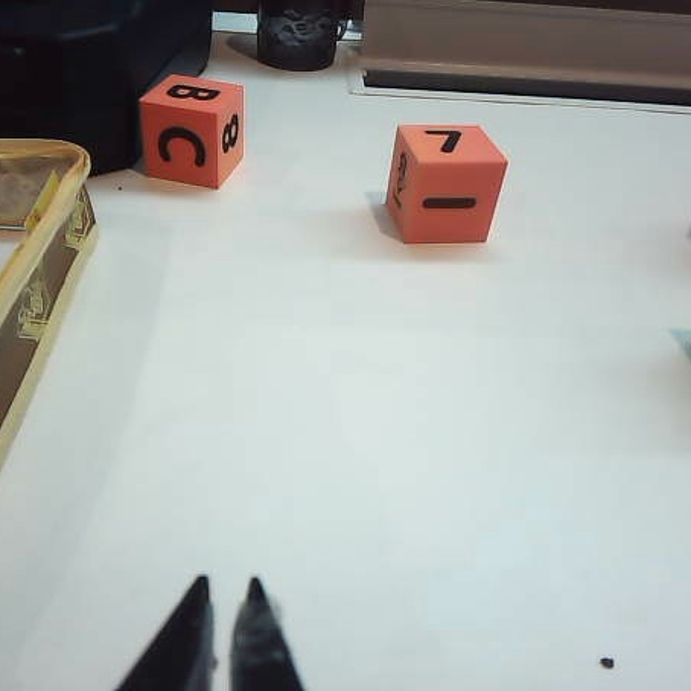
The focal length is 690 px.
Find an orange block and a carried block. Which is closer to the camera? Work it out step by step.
Orange block: pixel (192, 116), depth ~ 41.7 cm
Carried block: pixel (449, 166), depth ~ 37.3 cm
Comparison: 37.3 < 41.7
Closer to the camera: carried block
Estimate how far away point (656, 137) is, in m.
0.550
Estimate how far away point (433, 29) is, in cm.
65.8
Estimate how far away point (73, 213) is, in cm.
34.5
